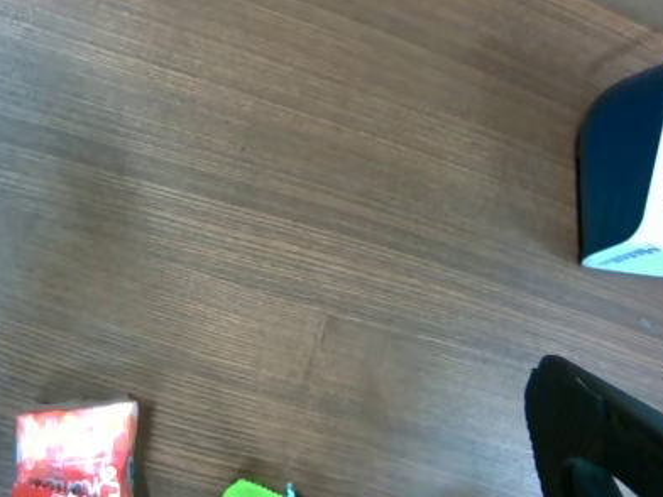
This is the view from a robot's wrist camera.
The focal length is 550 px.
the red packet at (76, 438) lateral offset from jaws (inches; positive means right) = -3.0
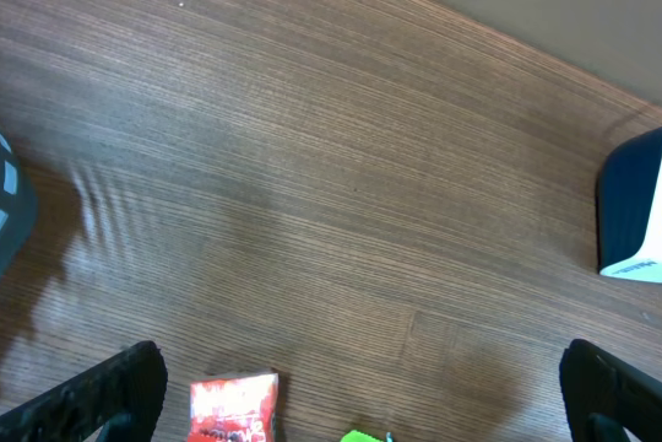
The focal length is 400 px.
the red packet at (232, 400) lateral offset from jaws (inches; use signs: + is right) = -3.1
